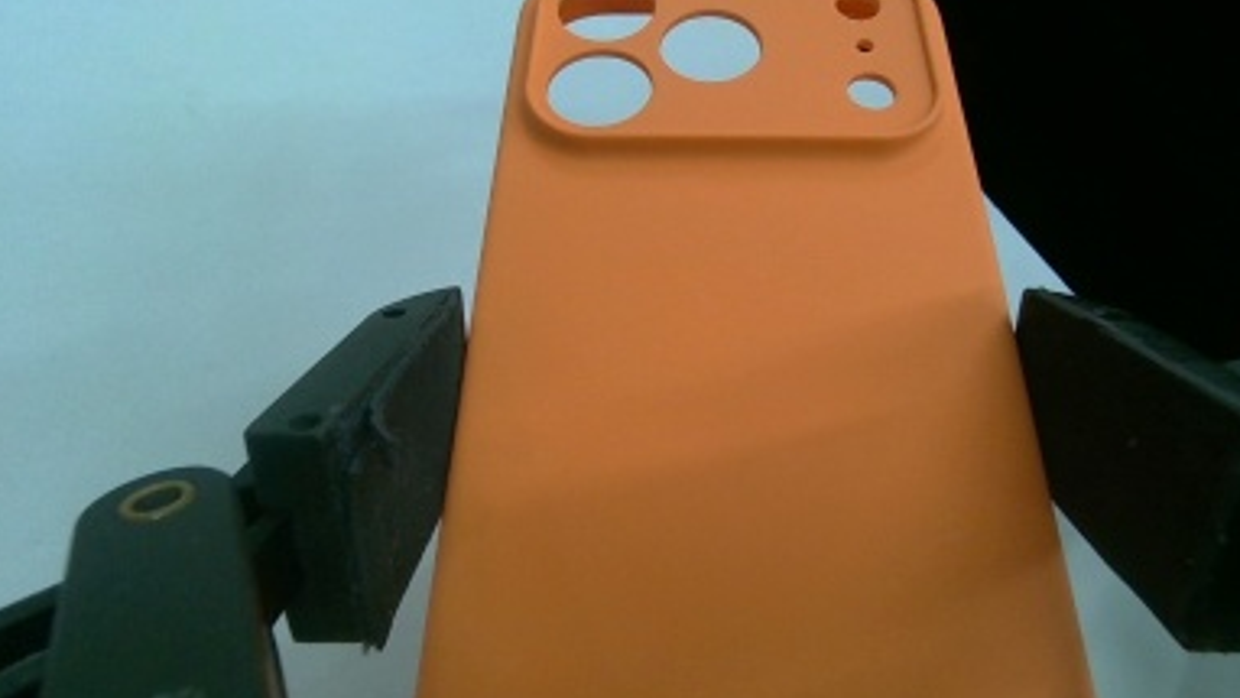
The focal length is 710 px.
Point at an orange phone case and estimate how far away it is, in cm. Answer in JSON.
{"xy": [748, 534], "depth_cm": 7.5}
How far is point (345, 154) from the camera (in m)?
0.207
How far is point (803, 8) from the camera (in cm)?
10.8
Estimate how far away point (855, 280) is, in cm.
8.8
